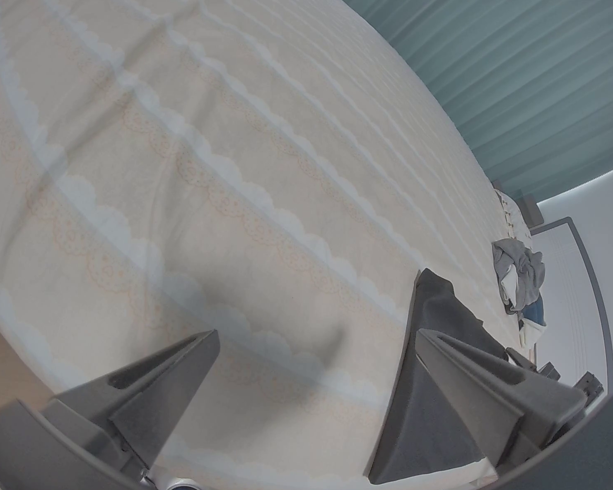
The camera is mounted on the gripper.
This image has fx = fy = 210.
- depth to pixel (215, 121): 5.5 inches.
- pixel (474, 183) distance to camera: 25.6 inches.
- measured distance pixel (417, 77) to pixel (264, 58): 41.4 inches.
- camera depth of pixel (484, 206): 25.1 inches.
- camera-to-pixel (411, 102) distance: 18.8 inches.
